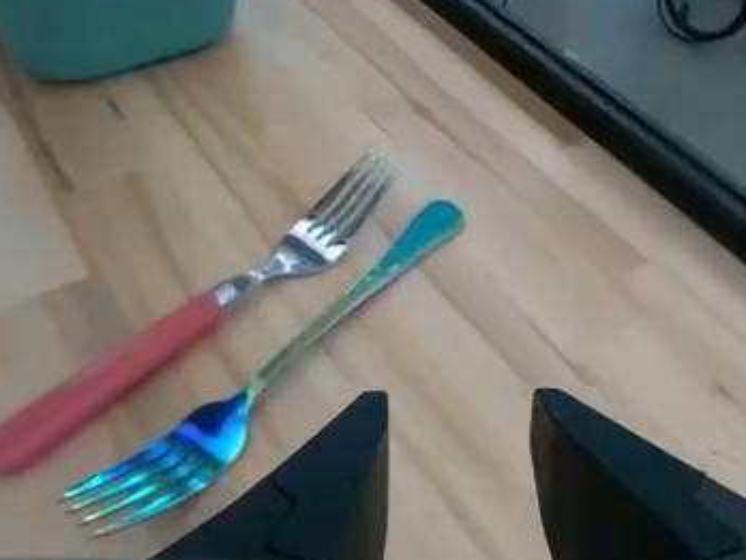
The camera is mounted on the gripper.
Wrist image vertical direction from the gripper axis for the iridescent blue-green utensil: Down.
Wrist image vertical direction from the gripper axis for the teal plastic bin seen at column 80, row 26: Up.
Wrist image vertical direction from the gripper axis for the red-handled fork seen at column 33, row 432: Down.
